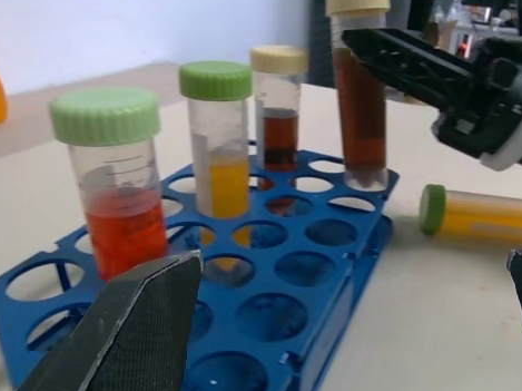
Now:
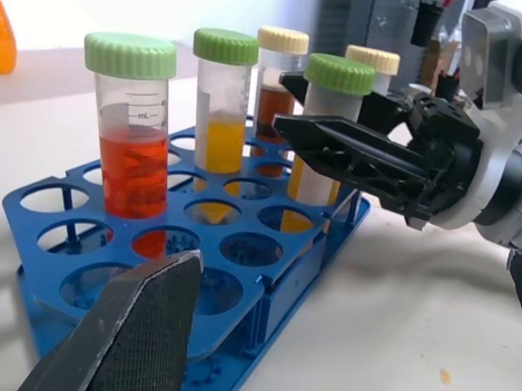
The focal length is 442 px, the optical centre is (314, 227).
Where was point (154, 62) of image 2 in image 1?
[130, 123]
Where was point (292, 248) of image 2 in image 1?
[317, 308]
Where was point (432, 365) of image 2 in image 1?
out of view
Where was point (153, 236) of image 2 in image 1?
hidden
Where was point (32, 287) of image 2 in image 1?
out of view
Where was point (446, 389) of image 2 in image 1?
out of view
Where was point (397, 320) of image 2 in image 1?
[444, 363]
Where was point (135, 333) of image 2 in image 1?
on the gripper
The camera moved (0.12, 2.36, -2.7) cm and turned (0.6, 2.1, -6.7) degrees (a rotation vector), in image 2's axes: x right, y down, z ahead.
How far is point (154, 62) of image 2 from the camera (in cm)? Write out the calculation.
Match in image 1: (130, 123)
Lens distortion: small
With the camera's turn undone = (130, 123) rotated by (-0.6, -2.1, 6.7) degrees = (125, 104)
Parallax in y = 104 - 62 = 42 px
Pixels from centre = 104 - 227 = -123 px
Depth = (focal length * move down - pixels from centre * move ahead) / parallax = (442 * 2.36 - (-123) * (-2.7)) / 42 = (1043.12 - 332.1) / 42 = 711.02 / 42 = 16.9 cm
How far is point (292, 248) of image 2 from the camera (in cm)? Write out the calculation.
Match in image 1: (317, 308)
Lens distortion: small
With the camera's turn undone = (317, 308) rotated by (-0.6, -2.1, 6.7) degrees = (291, 312)
Parallax in y = 312 - 248 = 64 px
Pixels from centre = 312 - 227 = 85 px
Depth = (focal length * move down - pixels from centre * move ahead) / parallax = (442 * 2.36 - 85 * (-2.7)) / 64 = (1043.12 - (-229.5)) / 64 = 1272.62 / 64 = 19.9 cm
